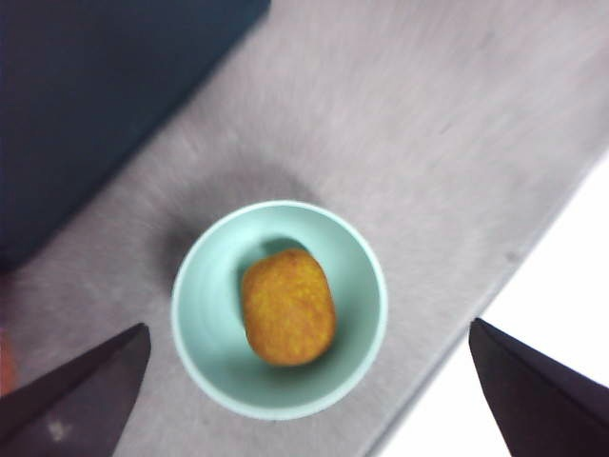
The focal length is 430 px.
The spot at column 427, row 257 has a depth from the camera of 0.315m.
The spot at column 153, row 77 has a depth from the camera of 0.287m.
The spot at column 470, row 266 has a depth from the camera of 0.319m.
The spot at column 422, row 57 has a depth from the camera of 0.320m.
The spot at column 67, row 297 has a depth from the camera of 0.276m.
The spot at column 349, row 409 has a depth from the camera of 0.300m.
